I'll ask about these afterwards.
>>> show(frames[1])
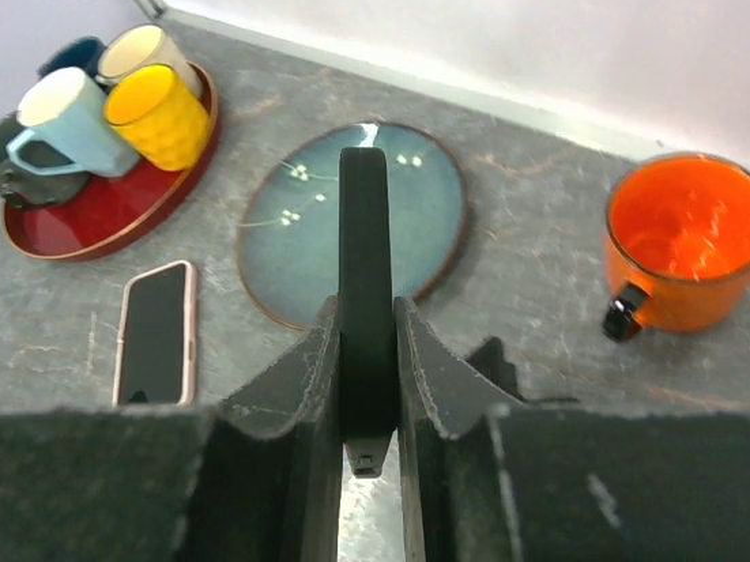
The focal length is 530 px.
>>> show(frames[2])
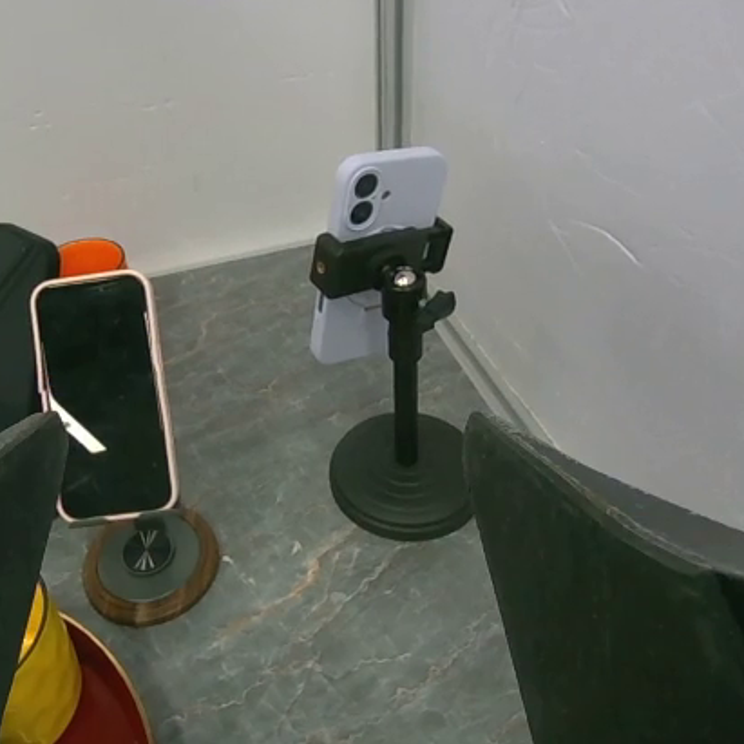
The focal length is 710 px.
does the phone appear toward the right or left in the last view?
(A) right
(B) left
B
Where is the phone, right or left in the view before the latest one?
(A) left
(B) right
A
